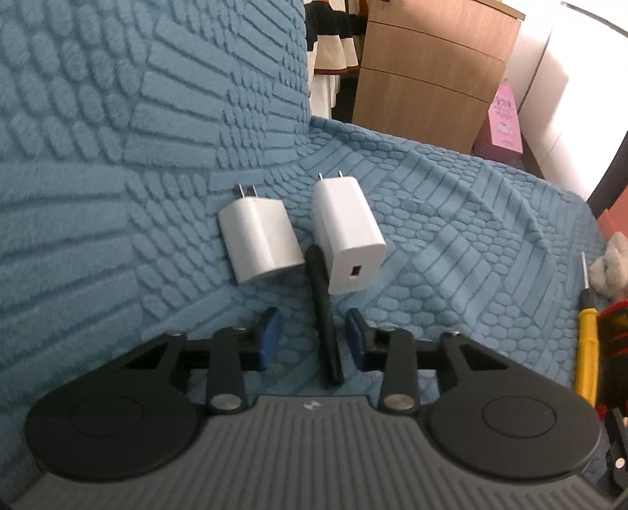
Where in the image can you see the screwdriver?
[587, 345]

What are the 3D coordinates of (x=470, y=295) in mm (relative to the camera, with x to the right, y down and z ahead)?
(102, 32, 169)

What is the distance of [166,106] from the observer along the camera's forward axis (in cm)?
8.8

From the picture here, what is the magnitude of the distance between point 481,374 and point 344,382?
0.088 m

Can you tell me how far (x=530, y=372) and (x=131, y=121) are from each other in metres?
0.142

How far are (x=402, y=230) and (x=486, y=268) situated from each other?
0.069 meters

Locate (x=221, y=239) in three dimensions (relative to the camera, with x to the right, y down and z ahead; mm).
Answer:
(-46, -3, 144)

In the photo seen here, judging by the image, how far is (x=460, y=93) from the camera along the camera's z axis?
68.8cm

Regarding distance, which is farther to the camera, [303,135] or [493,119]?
[493,119]

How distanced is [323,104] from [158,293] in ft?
1.842

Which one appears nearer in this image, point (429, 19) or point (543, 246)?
point (543, 246)

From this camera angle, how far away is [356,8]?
63.5 cm

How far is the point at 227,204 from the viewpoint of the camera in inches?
5.63

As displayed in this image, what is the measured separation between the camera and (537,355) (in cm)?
14.3

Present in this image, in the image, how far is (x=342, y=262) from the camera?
0.468ft

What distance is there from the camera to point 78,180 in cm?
6.0

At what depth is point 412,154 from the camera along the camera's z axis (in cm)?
25.1

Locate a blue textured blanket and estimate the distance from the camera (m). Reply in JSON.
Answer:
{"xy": [118, 157], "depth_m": 0.074}

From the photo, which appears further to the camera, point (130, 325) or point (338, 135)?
point (338, 135)
